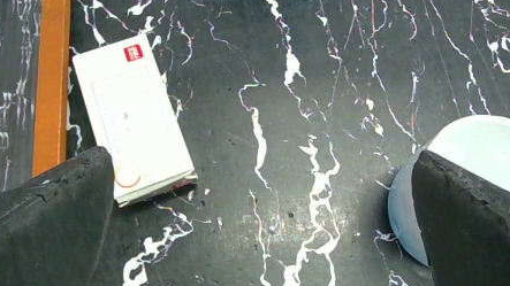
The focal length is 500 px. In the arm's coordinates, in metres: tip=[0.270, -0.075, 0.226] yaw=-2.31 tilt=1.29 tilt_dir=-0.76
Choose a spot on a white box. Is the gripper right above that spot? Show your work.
White box: at (124, 91)
Going straight down, the gripper lands at: (242, 251)
Offset right in the picture ≈ -0.085 m
Offset up in the picture ≈ 0.102 m
Picture right, in the arm's axes = (cos(yaw), sin(yaw)) = (cos(-2.31), sin(-2.31)) = (-0.674, -0.739)
Picture up, in the arm's axes = (-sin(yaw), cos(yaw)) = (0.739, -0.674)
Move = offset right × picture right + offset up × picture up = -0.085 × (-0.674, -0.739) + 0.102 × (0.739, -0.674) = (0.133, -0.006) m
New position = tip + move = (0.270, -0.075) + (0.133, -0.006) = (0.403, -0.081) m
Length of the move = √(0.133² + (-0.006)²) = 0.133 m
Lined up (within 0.02 m)? 0.133 ≥ 0.02, so no
